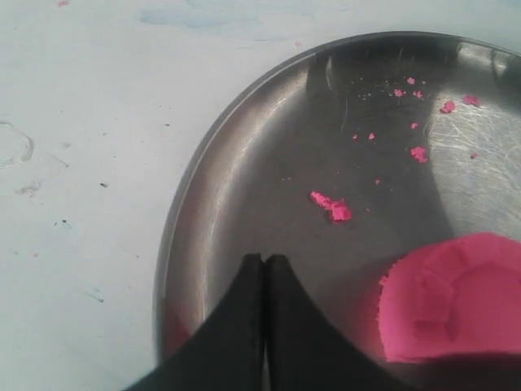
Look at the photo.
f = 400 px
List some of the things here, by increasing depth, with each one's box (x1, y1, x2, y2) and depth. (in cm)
- pink crumb: [310, 191, 352, 222]; 17.5 cm
- round metal plate: [156, 33, 521, 384]; 18.8 cm
- pink crumb: [410, 147, 428, 163]; 19.5 cm
- pink crumb: [440, 100, 455, 114]; 21.0 cm
- pink crumb: [462, 94, 480, 107]; 21.5 cm

